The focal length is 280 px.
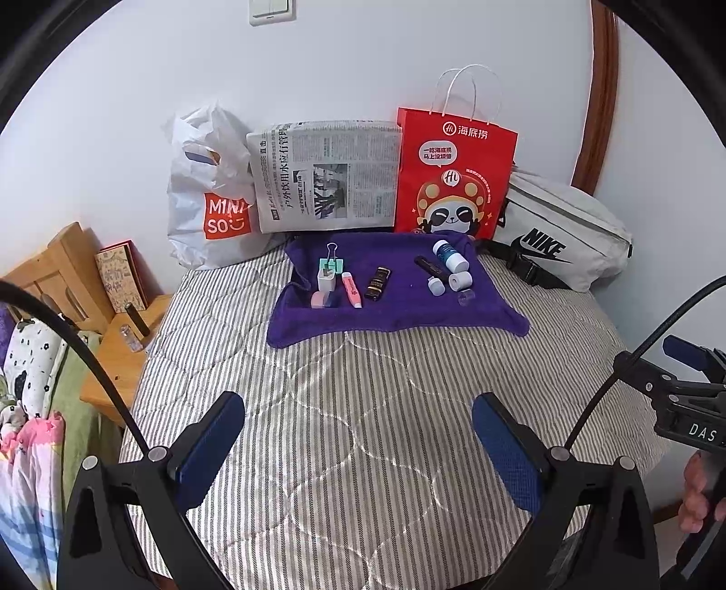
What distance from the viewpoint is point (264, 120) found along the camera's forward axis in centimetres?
42.9

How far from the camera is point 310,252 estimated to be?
50.3 centimetres

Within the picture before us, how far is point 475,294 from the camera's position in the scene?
0.421m

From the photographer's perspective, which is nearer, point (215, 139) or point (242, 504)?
point (242, 504)

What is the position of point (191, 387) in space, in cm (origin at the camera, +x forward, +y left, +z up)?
(32.4, 22.8, -9.8)

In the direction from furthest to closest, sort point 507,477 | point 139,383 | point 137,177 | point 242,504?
point 137,177 > point 139,383 > point 242,504 > point 507,477

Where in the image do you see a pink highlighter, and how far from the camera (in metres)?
(353, 290), 0.432 metres

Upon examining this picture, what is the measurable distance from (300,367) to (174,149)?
383 millimetres

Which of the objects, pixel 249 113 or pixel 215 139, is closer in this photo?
pixel 215 139

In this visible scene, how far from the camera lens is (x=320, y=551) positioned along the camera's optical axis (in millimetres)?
199

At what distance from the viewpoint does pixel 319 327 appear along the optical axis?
384 millimetres

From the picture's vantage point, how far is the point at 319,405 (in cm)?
31.8

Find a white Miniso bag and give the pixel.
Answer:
(209, 194)

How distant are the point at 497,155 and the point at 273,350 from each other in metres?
0.524

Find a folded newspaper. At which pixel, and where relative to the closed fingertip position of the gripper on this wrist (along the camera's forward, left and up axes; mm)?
(325,177), offset (317, 58, 279)

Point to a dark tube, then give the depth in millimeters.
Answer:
(429, 268), 482 millimeters

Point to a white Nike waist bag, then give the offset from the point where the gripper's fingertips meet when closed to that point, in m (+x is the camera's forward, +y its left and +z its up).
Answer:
(563, 236), offset (0.305, -0.416, 0.195)

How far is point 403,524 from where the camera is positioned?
8.67 inches

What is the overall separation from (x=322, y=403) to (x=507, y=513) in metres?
0.258

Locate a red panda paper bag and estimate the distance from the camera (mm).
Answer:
(451, 177), 456 mm

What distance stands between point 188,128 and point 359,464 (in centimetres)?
50.6

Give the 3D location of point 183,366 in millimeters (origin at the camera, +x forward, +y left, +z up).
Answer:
(345, 255, -74)

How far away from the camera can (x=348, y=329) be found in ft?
1.291
